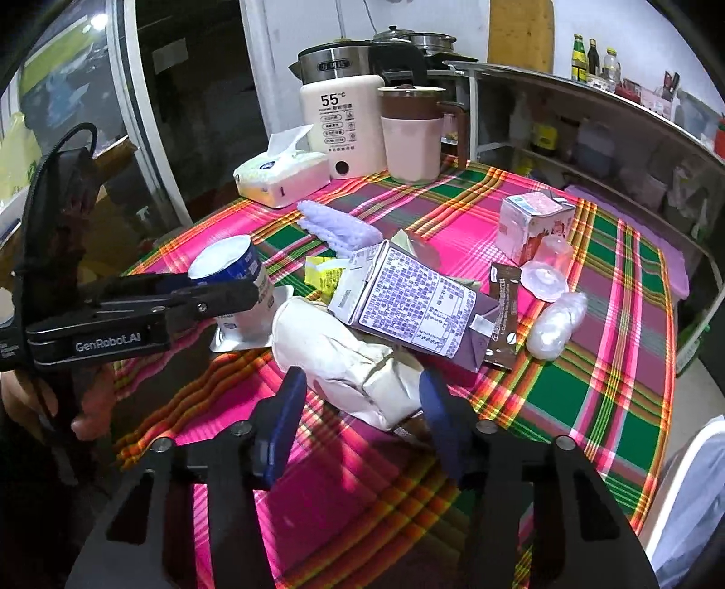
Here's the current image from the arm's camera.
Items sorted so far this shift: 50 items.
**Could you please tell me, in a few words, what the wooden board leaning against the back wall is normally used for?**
Chopping food

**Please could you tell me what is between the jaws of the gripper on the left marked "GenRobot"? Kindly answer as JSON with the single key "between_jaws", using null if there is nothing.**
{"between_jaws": "blue and white cylindrical container"}

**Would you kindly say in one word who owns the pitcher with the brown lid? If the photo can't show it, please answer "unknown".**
Unknown

**Depth difference? the pink carton at <529, 222> vs. the crumpled white paper bag at <344, 358>. Report lengths in centimeters.**
6.0 centimetres

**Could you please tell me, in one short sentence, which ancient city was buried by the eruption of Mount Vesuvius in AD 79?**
The Roman city of Pompeii was buried by that eruption.

**Which is the far one, the flattened purple-printed carton at <413, 307> or the surface at <397, 216>?**
the surface at <397, 216>

**Distance from camera: which is greater, the surface at <363, 402> or the surface at <423, 110>?**
the surface at <423, 110>

**Find the distance between the surface at <254, 165> and the camera. Report lengths in centimeters.**
34.5 centimetres

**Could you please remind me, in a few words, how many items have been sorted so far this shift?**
50 items so far

